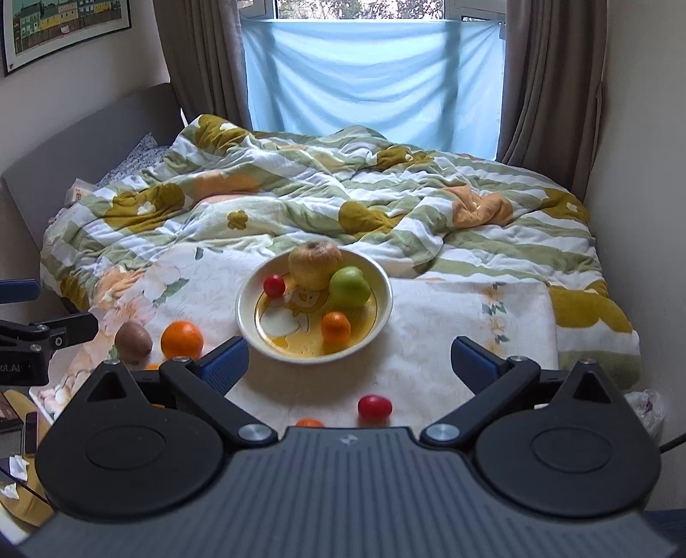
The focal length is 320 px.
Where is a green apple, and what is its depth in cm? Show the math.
Location: (348, 289)
Opposite edges: (338, 270), (357, 307)
Apparent size = √((357 − 338)² + (307 − 270)²) = 42 px
True size ≈ 5.0 cm
Depth = focal length × true size / apparent size = 320 × 5.0 / 42 = 38.1 cm
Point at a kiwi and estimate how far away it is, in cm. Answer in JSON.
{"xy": [132, 340], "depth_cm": 33.4}
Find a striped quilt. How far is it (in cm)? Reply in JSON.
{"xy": [434, 216], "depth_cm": 79.9}
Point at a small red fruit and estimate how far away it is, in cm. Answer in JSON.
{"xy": [372, 407], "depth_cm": 28.9}
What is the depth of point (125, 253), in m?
0.824
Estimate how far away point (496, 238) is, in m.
0.805
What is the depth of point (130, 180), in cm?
100.0
